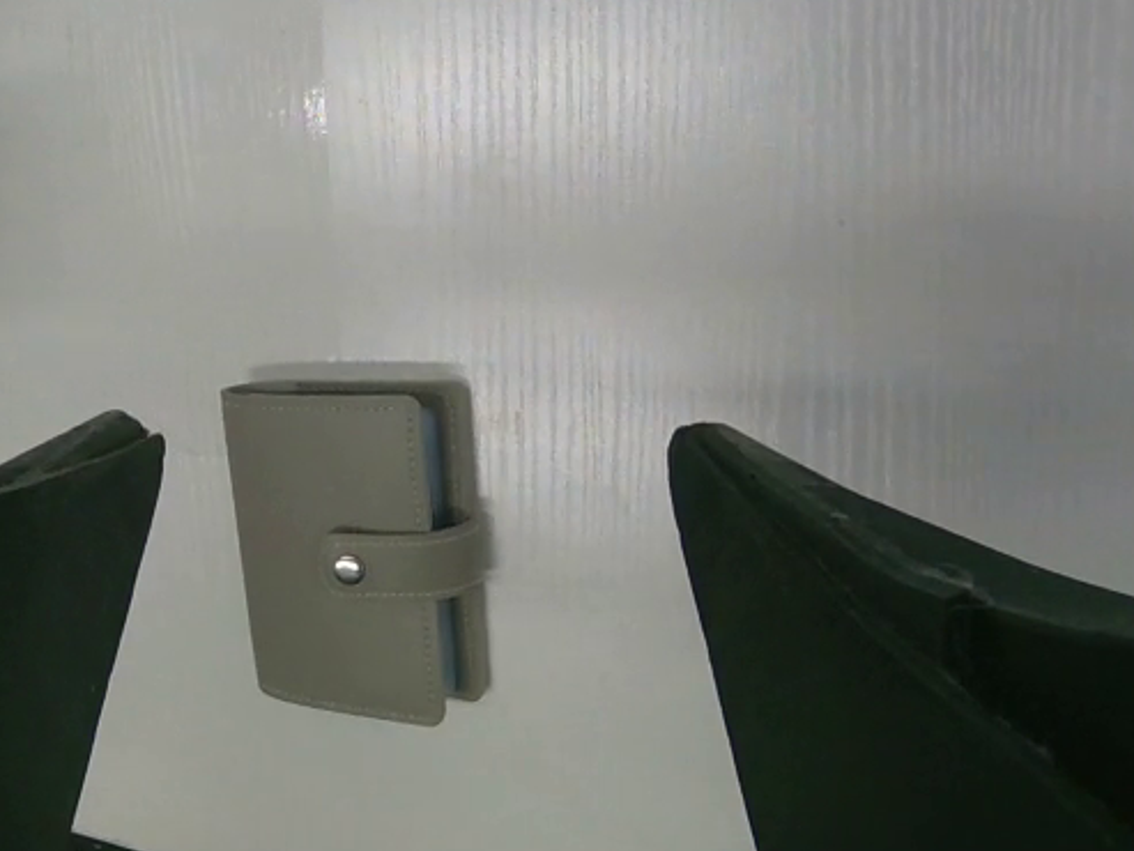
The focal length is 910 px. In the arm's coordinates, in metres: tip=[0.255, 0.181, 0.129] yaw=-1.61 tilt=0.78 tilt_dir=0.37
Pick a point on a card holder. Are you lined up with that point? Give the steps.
Card holder: at (364, 534)
Going straight down, the gripper lands at: (577, 338)
Error right in the image ≈ -0.057 m
Error up in the image ≈ -0.060 m
Image right, in the arm's axes = (cos(yaw), sin(yaw)) = (cos(-1.61), sin(-1.61)) = (-0.039, -0.999)
Image up, in the arm's axes = (-sin(yaw), cos(yaw)) = (0.999, -0.039)
Move = error right * image right + error up * image up = -0.057 * (-0.039, -0.999) + (-0.060) * (0.999, -0.039) = (-0.058, 0.059) m
Target = tip + move = (0.255, 0.181) + (-0.058, 0.059) = (0.197, 0.240) m
Distance to move = sqrt((-0.058)^2 + 0.059^2) = 0.083 m
Lined up (within 0.02 m)? 0.083 >= 0.02, so no
